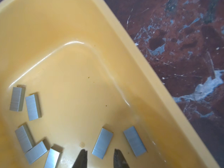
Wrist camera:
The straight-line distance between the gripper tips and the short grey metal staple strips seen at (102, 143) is 3.2 cm.
